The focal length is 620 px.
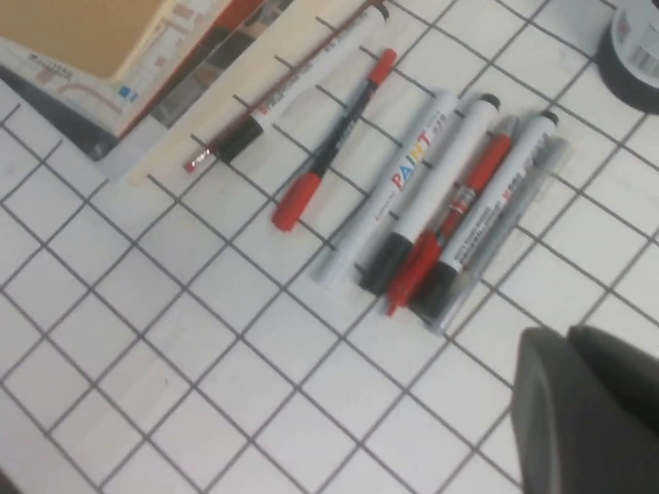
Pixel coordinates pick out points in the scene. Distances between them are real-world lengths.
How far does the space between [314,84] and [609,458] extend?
0.37 m

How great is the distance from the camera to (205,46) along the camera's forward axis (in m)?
0.39

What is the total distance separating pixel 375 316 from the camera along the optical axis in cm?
37.0

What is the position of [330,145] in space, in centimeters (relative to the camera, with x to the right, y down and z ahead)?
(0.6, -7.0, 40.0)

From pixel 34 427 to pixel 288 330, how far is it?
164 mm

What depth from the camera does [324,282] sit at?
37.1cm

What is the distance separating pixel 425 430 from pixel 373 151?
17.5 cm

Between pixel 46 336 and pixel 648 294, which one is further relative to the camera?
pixel 46 336

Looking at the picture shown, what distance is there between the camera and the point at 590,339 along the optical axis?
0.11 metres

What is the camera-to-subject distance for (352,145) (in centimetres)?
40.4

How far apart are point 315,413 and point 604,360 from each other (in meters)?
0.27

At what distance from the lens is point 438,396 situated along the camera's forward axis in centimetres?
35.2

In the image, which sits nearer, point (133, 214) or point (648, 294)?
point (648, 294)

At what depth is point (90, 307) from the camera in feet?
1.30

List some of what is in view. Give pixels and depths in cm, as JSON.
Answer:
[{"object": "markers", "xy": [429, 191], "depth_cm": 37.4}]

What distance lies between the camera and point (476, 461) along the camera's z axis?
340mm

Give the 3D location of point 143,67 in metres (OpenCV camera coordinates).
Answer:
(-0.106, -0.112, 0.376)
